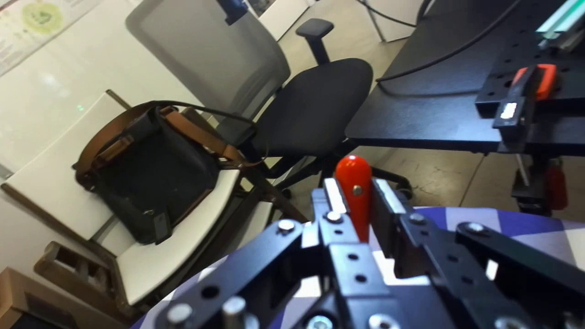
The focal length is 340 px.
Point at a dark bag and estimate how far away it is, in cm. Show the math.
Location: (147, 167)
Endpoints: (126, 111), (206, 194)
Size in pixels = √((206 − 126)² + (194 − 111)²) = 115 px
Real size ≈ 29.2 cm
Depth = focal length × real size ÷ size in pixels = 340 × 29.2 ÷ 115 = 86.3 cm
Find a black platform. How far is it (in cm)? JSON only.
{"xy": [417, 113], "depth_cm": 38.2}
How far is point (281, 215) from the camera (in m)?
1.101
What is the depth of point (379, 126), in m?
0.406
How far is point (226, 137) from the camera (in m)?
0.933
